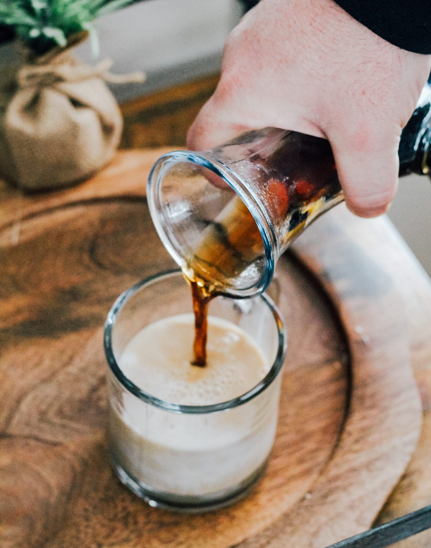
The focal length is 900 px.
Query: the glass tumbler how wide
Roughly is fine. Answer in a sentence.
Result: The glass tumbler measures 3 inches across.
